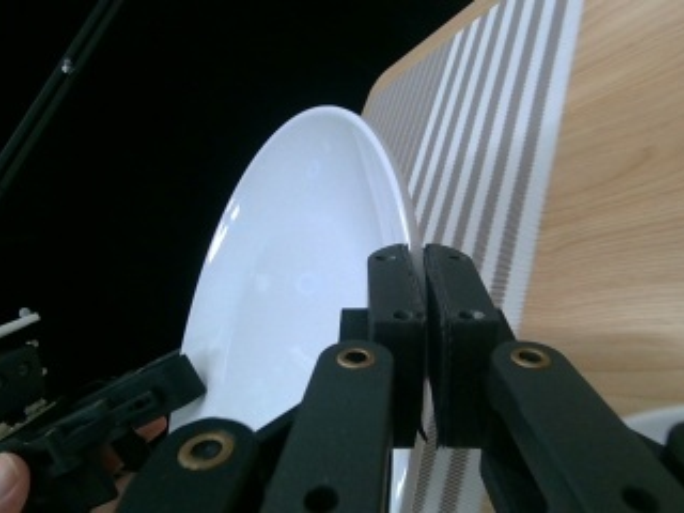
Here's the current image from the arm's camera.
| the point at <75, 475> observed depth | 234 mm. |
| the point at <180, 214> observed depth | 1082 mm. |
| camera-to-point at <680, 210> distance | 183 mm. |
| depth to the point at <467, 150> | 343 mm. |
| the point at <469, 182> camera range | 323 mm. |
